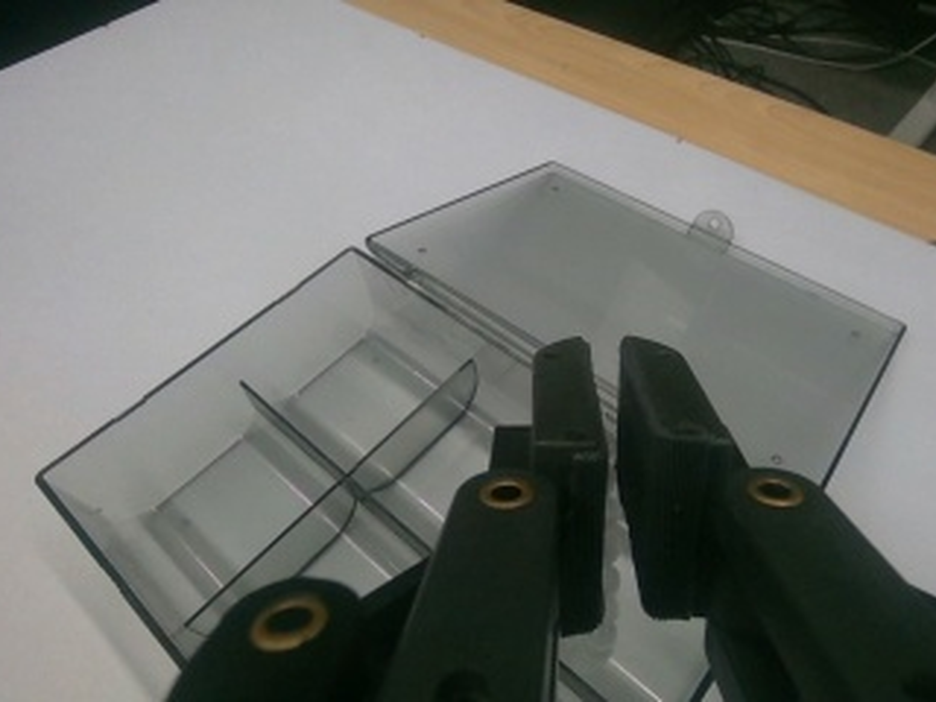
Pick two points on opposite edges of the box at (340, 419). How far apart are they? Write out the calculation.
Real size: about 29.0 cm
Edges: (53, 501), (818, 284)
Size in pixels = sqrt((818 - 53)^2 + (501 - 284)^2) = 795 px
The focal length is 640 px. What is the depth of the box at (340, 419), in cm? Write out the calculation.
Depth = focal length * real size / size in pixels = 640 * 29.0 / 795 = 23.3 cm
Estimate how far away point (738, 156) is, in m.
0.368
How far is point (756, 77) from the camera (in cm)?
170.1
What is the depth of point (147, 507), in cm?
22.6
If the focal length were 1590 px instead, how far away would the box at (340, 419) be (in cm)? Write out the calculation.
Depth = focal length * real size / size in pixels = 1590 * 29.0 / 795 = 58.0 cm
